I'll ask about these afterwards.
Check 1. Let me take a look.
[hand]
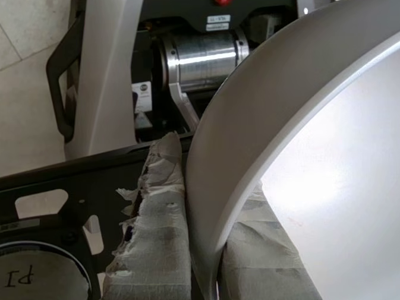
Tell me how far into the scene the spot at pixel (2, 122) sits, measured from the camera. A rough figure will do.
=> roughly 0.85 m
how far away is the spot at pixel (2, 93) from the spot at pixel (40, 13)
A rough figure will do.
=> roughly 0.20 m
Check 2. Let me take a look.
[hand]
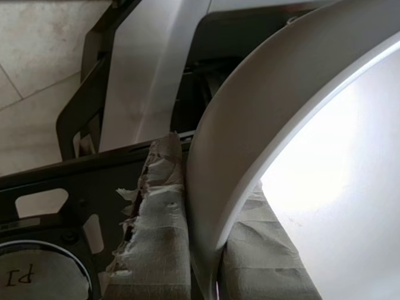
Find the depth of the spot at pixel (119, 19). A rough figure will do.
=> roughly 0.41 m
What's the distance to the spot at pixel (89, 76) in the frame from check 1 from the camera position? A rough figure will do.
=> roughly 0.64 m
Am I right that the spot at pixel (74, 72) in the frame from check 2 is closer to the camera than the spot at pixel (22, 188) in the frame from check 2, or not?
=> no
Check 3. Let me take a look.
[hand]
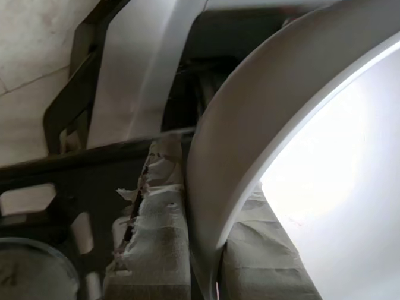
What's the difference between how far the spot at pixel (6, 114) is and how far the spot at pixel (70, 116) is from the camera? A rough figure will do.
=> roughly 0.18 m
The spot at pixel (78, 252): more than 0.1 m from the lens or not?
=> yes
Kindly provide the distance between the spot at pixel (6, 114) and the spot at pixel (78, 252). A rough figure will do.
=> roughly 0.47 m
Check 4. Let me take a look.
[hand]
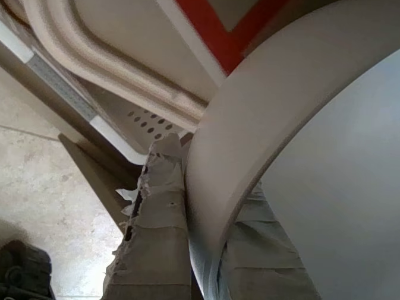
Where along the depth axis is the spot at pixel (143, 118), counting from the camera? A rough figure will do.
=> roughly 0.45 m
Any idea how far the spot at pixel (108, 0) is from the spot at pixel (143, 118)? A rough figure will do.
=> roughly 0.25 m
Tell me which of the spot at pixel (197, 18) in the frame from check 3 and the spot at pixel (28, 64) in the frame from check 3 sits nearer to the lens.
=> the spot at pixel (197, 18) in the frame from check 3
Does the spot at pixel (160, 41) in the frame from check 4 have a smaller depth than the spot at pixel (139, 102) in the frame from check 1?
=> yes
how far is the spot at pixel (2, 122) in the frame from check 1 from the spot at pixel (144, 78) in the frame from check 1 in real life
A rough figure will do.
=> roughly 0.39 m
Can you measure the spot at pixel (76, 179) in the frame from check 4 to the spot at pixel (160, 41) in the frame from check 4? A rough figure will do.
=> roughly 0.52 m
